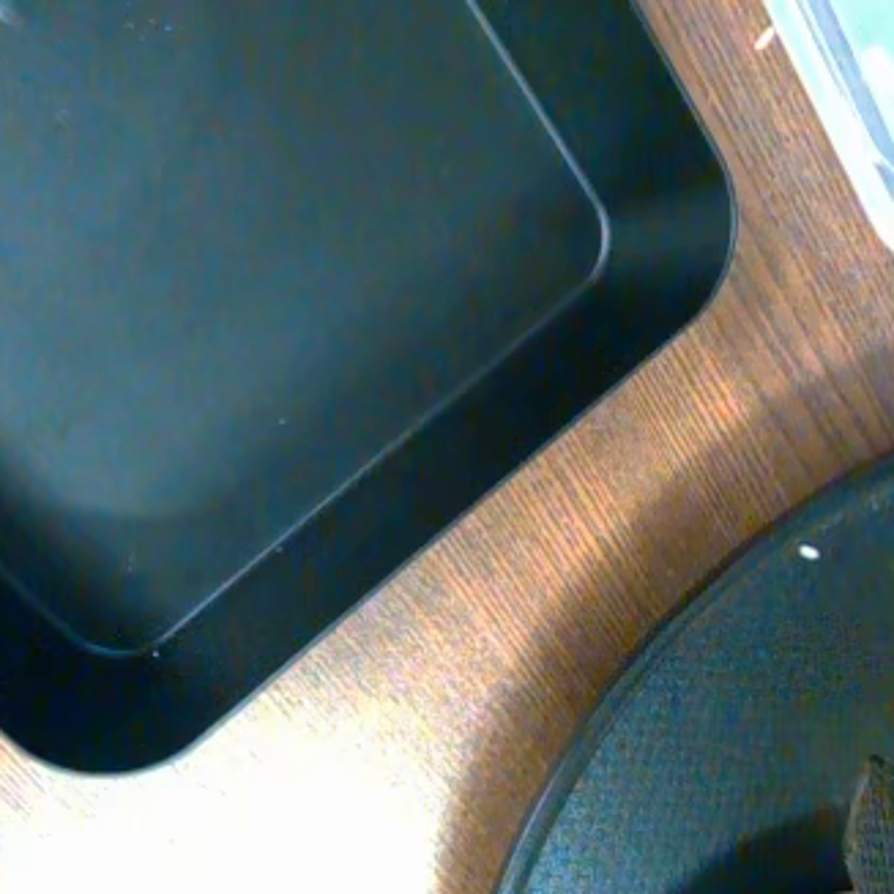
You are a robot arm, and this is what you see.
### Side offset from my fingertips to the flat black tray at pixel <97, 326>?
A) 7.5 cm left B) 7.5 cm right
A

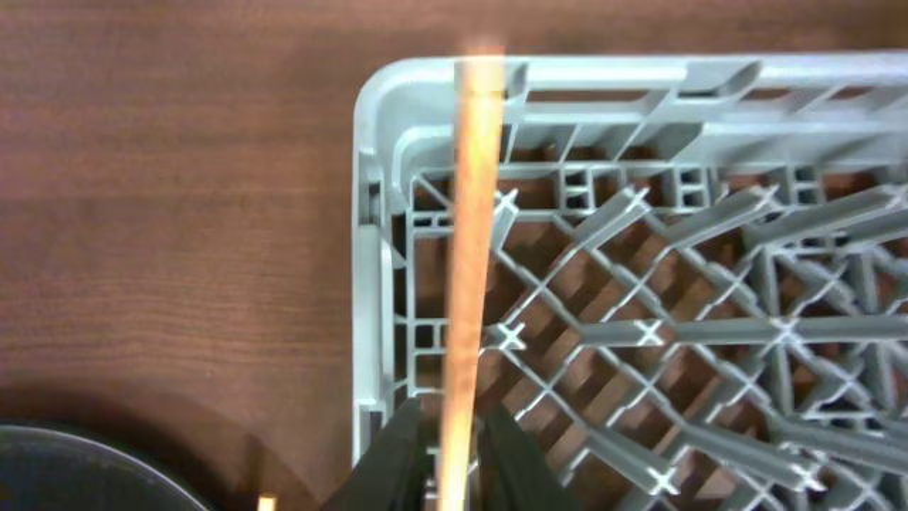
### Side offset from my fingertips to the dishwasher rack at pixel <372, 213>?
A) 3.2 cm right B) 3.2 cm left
B

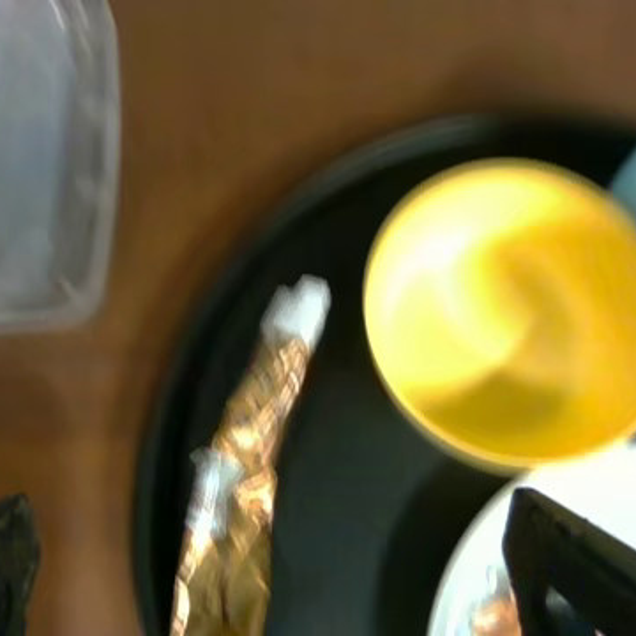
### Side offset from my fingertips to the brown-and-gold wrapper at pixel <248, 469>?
1.1 cm left.

